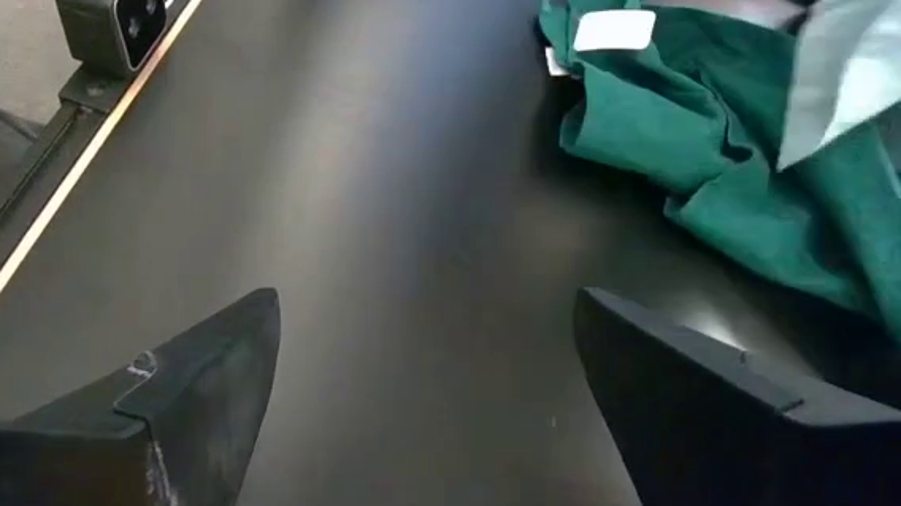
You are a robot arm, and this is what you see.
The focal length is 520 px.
> Under 50 cm from my fingertips to the dark teal towel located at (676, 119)? Yes or no?
yes
